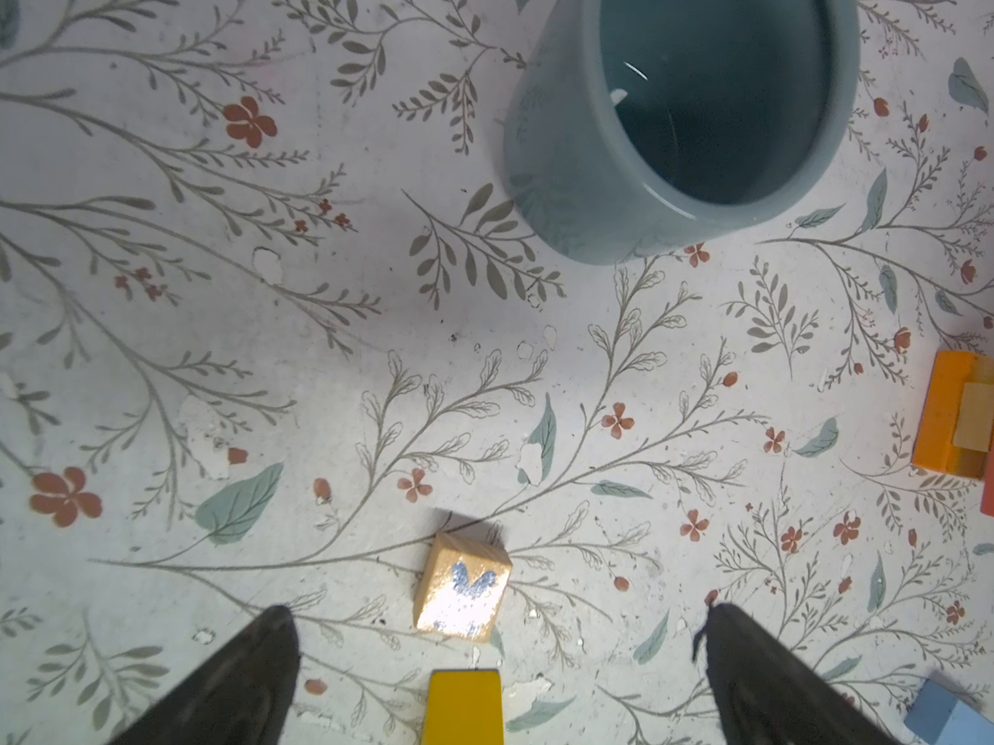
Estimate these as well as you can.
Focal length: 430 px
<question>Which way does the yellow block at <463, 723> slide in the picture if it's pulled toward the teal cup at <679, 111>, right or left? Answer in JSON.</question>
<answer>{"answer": "right"}</answer>
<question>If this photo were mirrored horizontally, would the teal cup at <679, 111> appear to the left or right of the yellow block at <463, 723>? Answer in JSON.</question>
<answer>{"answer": "left"}</answer>
